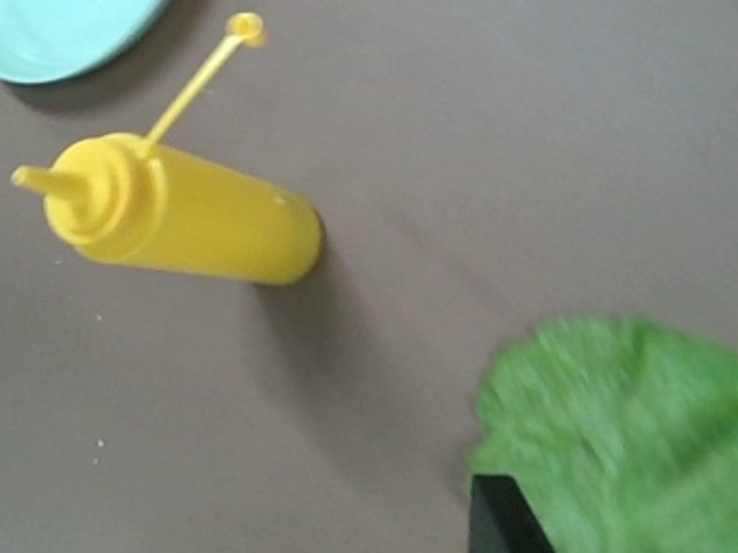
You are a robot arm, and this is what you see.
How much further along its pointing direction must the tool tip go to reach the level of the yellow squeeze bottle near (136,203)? roughly 0.130 m
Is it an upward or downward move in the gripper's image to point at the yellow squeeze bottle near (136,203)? up
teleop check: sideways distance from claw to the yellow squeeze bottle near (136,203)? left: 0.040 m
